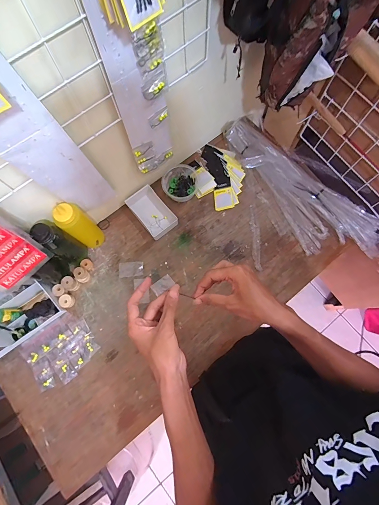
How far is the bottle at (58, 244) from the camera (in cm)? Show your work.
Edges: (35, 223), (81, 261)
Real span ≈ 14.6 cm
Span in pixels = √((81 − 35)² + (261 − 223)²) = 60 px
Focal length ≈ 270 px
Depth = focal length × real span ÷ span in pixels = 270 × 14.6 ÷ 60 = 65.7 cm
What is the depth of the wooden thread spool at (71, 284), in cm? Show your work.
Edges: (63, 277), (77, 290)
Real span ≈ 4.9 cm
Span in pixels = √((77 − 63)² + (290 − 277)²) = 19 px
Depth = focal length × real span ÷ span in pixels = 270 × 4.9 ÷ 19 = 69.6 cm
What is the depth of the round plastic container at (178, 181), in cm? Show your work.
Edges: (180, 164), (179, 202)
Real span ≈ 10.8 cm
Span in pixels = √((180 − 179)² + (202 − 164)²) = 38 px
Depth = focal length × real span ÷ span in pixels = 270 × 10.8 ÷ 38 = 76.7 cm
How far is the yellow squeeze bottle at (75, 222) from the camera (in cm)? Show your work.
Edges: (55, 205), (102, 244)
Real span ≈ 15.0 cm
Span in pixels = √((102 − 55)² + (244 − 205)²) = 61 px
Depth = focal length × real span ÷ span in pixels = 270 × 15.0 ÷ 61 = 66.4 cm
